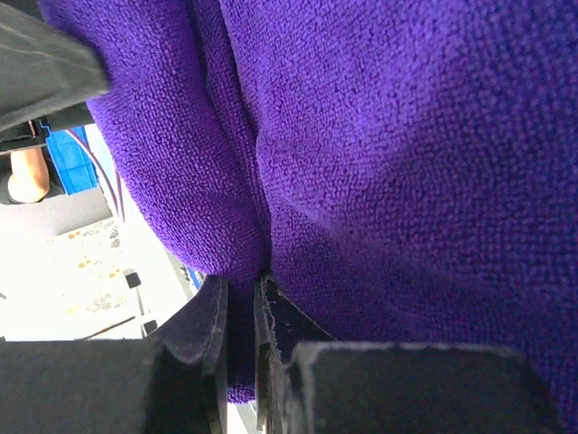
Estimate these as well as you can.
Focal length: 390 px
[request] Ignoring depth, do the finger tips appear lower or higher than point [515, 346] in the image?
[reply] Higher.
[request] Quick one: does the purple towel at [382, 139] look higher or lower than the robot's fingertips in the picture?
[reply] Higher.
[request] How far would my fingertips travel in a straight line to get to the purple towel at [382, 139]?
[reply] 8.4 centimetres.
